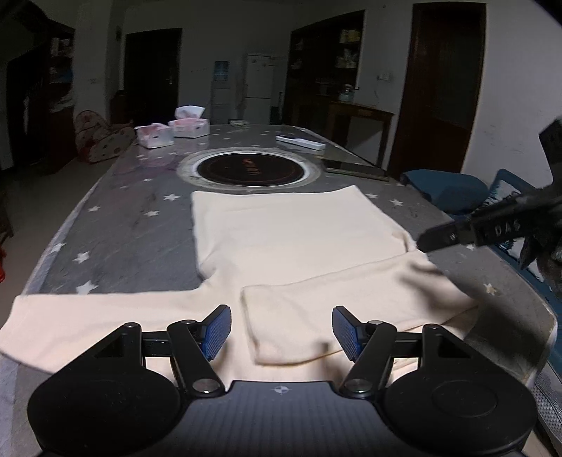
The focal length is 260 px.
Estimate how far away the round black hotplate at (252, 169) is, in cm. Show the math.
Physical size ≈ 23.8 cm
Endpoints: (196, 169), (303, 169)
Size in pixels = 303 - 196 = 107 px
Depth = focal length · physical size / size in pixels = 260 · 23.8 / 107 = 57.8 cm
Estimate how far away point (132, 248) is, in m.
0.274
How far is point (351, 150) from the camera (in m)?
3.035
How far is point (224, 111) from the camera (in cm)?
426.5
